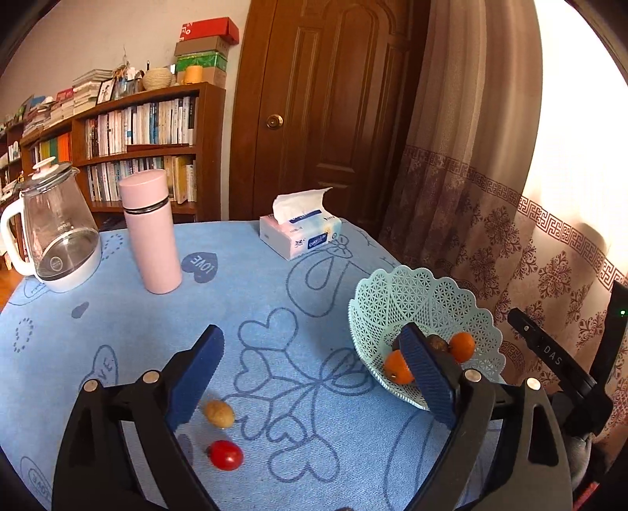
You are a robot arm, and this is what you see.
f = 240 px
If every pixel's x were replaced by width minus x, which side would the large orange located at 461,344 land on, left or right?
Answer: left
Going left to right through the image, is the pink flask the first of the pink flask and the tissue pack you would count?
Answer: yes
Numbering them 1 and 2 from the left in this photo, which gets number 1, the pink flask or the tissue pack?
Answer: the pink flask
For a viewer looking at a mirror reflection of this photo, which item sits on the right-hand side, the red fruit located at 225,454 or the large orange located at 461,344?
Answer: the red fruit
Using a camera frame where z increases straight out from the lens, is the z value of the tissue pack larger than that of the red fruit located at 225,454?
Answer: yes
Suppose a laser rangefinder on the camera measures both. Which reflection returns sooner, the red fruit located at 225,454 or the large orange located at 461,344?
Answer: the red fruit
